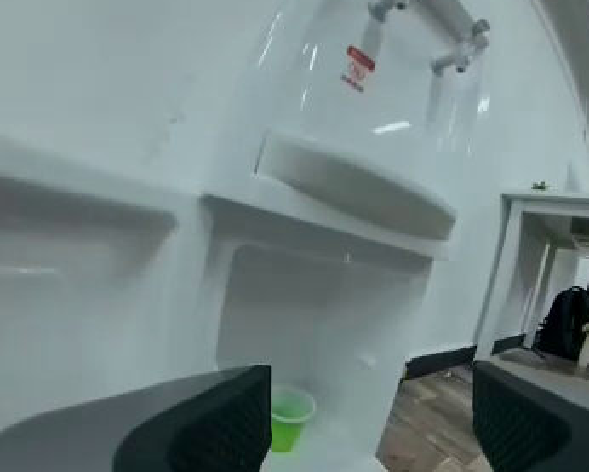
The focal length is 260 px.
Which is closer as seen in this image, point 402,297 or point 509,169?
point 402,297

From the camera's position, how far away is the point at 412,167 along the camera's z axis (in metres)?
0.270

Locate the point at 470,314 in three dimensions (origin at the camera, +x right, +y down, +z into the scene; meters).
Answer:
(0.661, 0.318, 0.812)

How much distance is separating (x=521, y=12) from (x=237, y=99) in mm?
1785

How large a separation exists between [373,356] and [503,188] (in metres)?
0.937

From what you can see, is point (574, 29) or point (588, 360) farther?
point (574, 29)

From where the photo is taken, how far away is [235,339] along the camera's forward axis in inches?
15.88

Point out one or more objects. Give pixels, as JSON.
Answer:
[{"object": "cup", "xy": [288, 416]}]

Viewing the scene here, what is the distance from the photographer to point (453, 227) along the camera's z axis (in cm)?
26.1

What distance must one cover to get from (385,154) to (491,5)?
48.38 inches

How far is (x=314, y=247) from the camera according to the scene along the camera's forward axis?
0.251 meters

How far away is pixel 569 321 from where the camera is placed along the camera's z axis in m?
1.005

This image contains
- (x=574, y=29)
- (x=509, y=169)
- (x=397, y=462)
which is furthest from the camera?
(x=574, y=29)

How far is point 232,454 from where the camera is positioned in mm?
65

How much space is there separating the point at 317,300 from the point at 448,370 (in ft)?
2.413

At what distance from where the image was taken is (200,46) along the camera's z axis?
397mm

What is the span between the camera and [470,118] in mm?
275

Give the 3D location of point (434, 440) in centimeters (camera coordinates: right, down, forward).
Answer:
(27.6, 46.8, 42.6)
